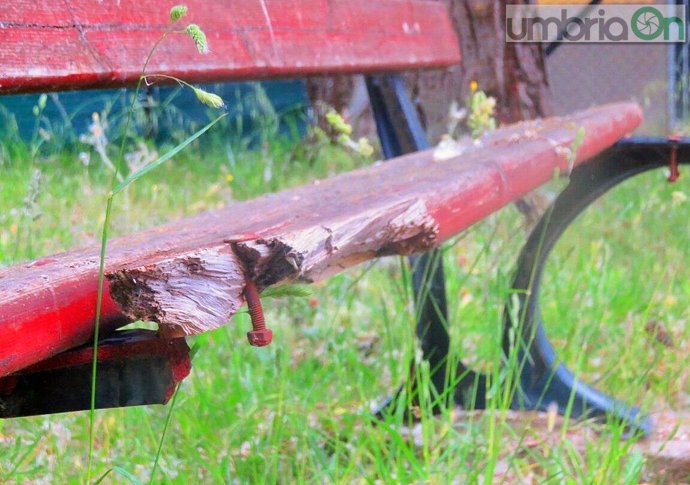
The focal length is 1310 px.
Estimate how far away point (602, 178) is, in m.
1.68
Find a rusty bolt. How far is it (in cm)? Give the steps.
Position in the image: (256, 317)
Edges: (249, 279), (262, 346)
Size in the image = sqrt((262 - 249)**2 + (346 - 279)**2) = 68 px
True size ~ 4.9 cm
Distance from the camera = focal length * true size / size in the image = 1310 * 4.9 / 68 = 94.4 cm
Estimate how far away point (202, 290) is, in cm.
91.4
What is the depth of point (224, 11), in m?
1.35
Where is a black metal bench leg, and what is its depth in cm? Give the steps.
Position in the image: (430, 262)
Edges: (386, 75), (457, 403)
Size in the image = sqrt((457 - 386)**2 + (403 - 75)**2) = 336 px
True size ~ 43.9 cm
Distance from the camera = focal length * true size / size in the image = 1310 * 43.9 / 336 = 171.2 cm
